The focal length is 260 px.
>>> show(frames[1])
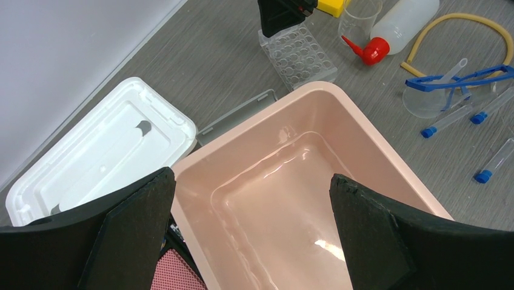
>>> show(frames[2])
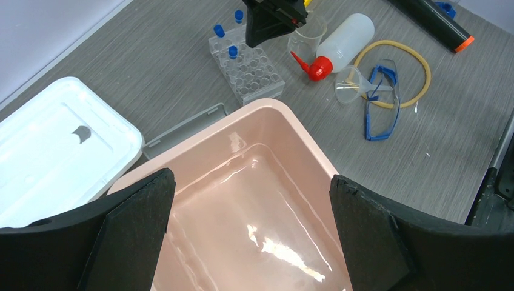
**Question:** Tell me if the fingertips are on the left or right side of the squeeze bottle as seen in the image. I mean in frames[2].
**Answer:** left

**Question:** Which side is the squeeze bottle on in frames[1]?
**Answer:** right

